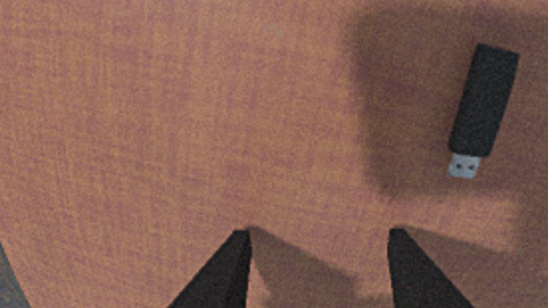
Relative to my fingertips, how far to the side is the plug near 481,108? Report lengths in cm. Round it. right by 4
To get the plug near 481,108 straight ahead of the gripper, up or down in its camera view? up
